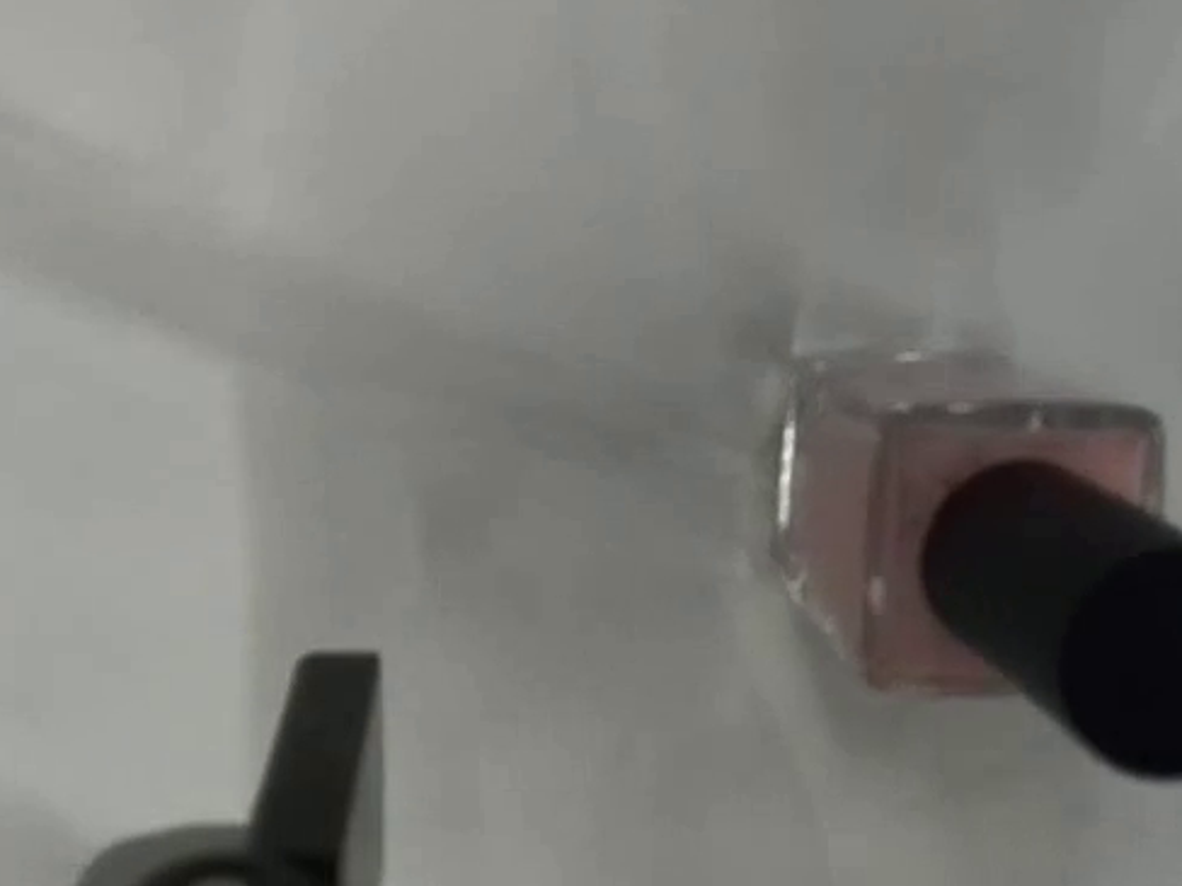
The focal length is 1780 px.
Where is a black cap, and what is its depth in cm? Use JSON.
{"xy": [1115, 613], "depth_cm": 12.7}
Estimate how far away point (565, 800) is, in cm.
21.2
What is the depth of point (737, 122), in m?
0.20
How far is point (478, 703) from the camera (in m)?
0.21
